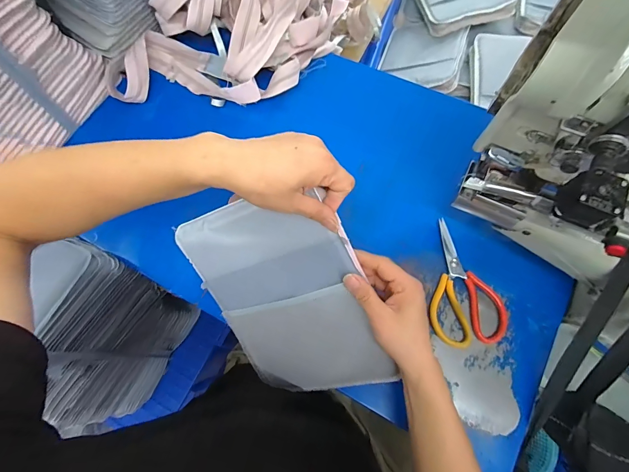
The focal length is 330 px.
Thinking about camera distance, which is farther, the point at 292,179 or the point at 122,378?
the point at 122,378

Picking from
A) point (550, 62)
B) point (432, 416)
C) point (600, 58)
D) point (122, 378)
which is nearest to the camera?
point (600, 58)

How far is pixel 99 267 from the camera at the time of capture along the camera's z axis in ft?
1.638

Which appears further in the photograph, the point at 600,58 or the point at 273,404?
the point at 273,404

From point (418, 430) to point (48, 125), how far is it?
762 mm

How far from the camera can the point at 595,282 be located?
0.425 m

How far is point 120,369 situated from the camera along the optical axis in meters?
0.717

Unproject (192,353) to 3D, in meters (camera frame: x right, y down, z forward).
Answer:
(-0.340, 0.328, 0.913)

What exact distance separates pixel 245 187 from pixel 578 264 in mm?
443

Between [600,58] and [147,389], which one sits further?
[147,389]

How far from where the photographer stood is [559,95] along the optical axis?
0.238 meters

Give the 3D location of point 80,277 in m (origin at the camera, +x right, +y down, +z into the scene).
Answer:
(-0.342, 0.060, 0.478)

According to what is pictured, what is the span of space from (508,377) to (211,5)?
77.7cm

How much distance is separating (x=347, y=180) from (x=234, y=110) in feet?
1.342

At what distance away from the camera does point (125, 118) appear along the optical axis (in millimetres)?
657

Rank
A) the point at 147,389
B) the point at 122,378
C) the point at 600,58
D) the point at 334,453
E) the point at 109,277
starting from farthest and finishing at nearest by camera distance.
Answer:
the point at 147,389 > the point at 122,378 > the point at 334,453 > the point at 109,277 > the point at 600,58

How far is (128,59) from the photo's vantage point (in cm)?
61.3

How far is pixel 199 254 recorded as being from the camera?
1.462 feet

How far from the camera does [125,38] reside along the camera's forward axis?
0.639 meters

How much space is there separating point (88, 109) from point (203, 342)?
0.627 metres

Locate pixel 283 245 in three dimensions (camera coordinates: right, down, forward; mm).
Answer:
(-39, 12, 412)

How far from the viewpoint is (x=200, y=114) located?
642mm

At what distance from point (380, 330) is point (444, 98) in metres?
0.417
